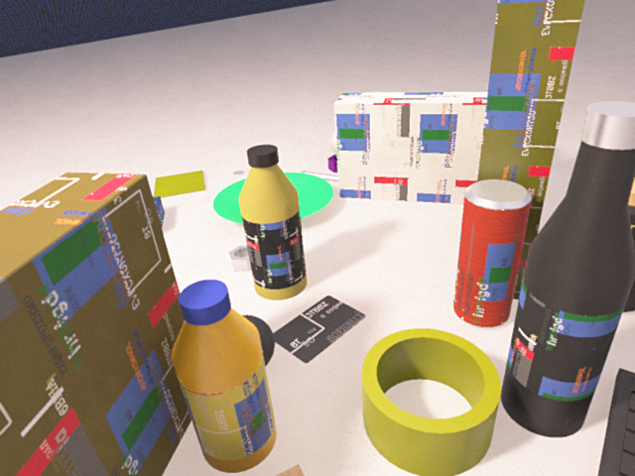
<question>What's the depth to the spot at pixel (x=277, y=62)? Use a full sentence.</question>
<answer>The estimated depth of the spot at pixel (x=277, y=62) from the camera is 70.0 inches.</answer>
<question>In this image, which is closer: the can located at (x=490, y=251) or the bottle located at (x=223, y=379)? Use a full sentence.</question>
<answer>Of the two, the can located at (x=490, y=251) and the bottle located at (x=223, y=379), the one nearest the camera is the bottle.</answer>
<question>Verify: the spot at pixel (x=601, y=89) has smaller depth from the camera than the box located at (x=409, y=145). Reply YES or NO.</question>
<answer>NO</answer>
<question>Find the real distance, not the image one, between the can located at (x=490, y=251) and the bottle located at (x=223, y=379). Use a full sentence.</question>
<answer>In the real scene, the can located at (x=490, y=251) and the bottle located at (x=223, y=379) are separated by 9.5 inches, point to point.</answer>
<question>Is the spot at pixel (x=422, y=60) or is the spot at pixel (x=548, y=226) the farther one from the camera? Use a full sentence.</question>
<answer>Of the spot at pixel (x=422, y=60) and the spot at pixel (x=548, y=226), the one sitting further away is the spot at pixel (x=422, y=60).</answer>
<question>Which of the spot at pixel (x=508, y=249) and the spot at pixel (x=259, y=290) is at the front, depth-wise? Use a full sentence.</question>
<answer>In the depth comparison of the spot at pixel (x=508, y=249) and the spot at pixel (x=259, y=290), the closer one is the spot at pixel (x=508, y=249).</answer>
<question>Estimate depth: the spot at pixel (x=308, y=411). Use a full sentence.</question>
<answer>The spot at pixel (x=308, y=411) has a depth from the camera of 14.4 inches.</answer>
